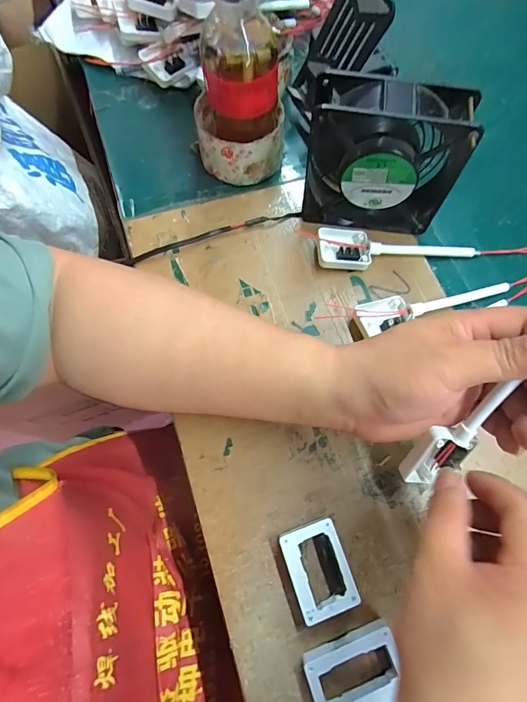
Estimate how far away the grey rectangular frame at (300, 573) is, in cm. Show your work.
Opposite edges: (302, 526), (334, 616)
Physical size ≈ 6.7 cm
Size in pixels = sqrt((334 - 302)^2 + (616 - 526)^2) = 96 px
Focal length ≈ 380 px
Distance from the camera = focal length * physical size / size in pixels = 380 * 6.7 / 96 = 26.5 cm
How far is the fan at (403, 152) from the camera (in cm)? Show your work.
Opposite edges: (311, 110), (483, 133)
Physical size ≈ 14.6 cm
Size in pixels = sqrt((483 - 311)^2 + (133 - 110)^2) = 174 px
Distance from the camera = focal length * physical size / size in pixels = 380 * 14.6 / 174 = 31.9 cm
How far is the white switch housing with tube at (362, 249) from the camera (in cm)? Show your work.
Opposite edges: (316, 240), (480, 254)
Physical size ≈ 15.3 cm
Size in pixels = sqrt((480 - 316)^2 + (254 - 240)^2) = 165 px
Distance from the camera = focal length * physical size / size in pixels = 380 * 15.3 / 165 = 35.2 cm
